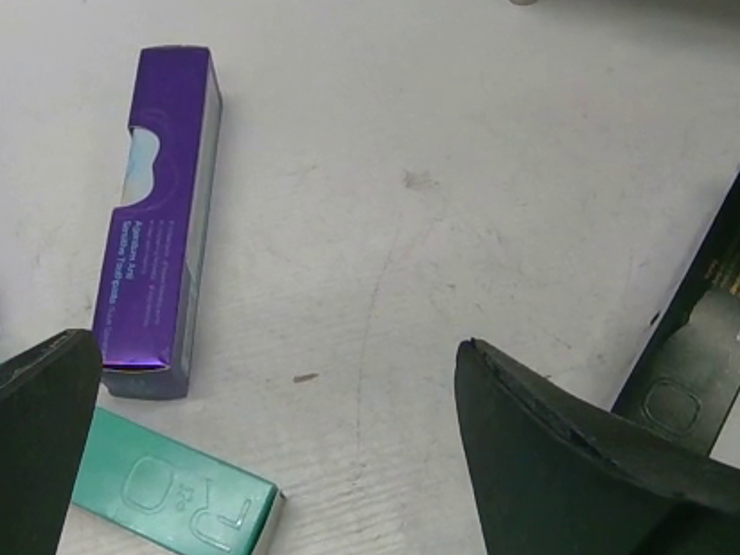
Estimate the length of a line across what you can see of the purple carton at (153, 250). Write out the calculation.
Physical size ~ 19.1 cm
Edges: (136, 398), (178, 46)
Apparent size = sqrt((178 - 136)**2 + (398 - 46)**2) = 354 px
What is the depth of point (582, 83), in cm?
41.7
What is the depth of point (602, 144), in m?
0.399
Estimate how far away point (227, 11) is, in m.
0.465
